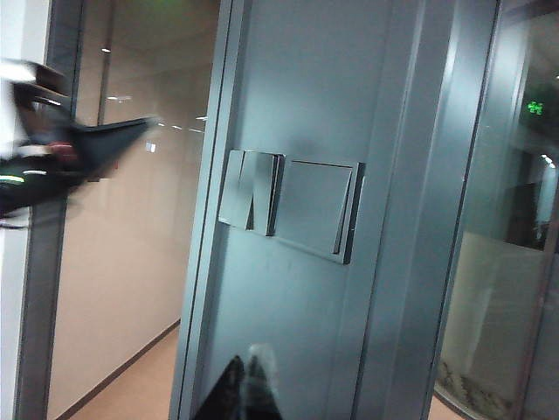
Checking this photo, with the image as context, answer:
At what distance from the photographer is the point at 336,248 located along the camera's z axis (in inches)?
13.75

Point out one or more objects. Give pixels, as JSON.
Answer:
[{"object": "switches", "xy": [293, 202]}]

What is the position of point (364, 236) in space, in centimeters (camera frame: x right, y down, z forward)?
(6.7, 2.3, 33.1)

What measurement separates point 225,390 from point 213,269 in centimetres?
41.3

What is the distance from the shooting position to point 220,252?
0.49 metres

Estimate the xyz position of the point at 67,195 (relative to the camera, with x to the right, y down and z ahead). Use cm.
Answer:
(-21.6, -1.3, 39.9)

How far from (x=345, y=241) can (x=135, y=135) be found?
0.24 metres

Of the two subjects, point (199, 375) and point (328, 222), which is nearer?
point (328, 222)

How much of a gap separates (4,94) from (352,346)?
39.5cm

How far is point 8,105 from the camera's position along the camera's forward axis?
378mm

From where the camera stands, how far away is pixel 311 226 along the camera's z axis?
37.2 centimetres

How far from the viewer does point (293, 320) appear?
1.290 ft

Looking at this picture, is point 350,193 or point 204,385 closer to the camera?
point 350,193

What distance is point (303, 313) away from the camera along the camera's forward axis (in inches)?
15.14

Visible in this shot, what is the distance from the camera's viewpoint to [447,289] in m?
0.33

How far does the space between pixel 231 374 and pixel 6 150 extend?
38.5 cm

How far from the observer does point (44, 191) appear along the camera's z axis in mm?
385
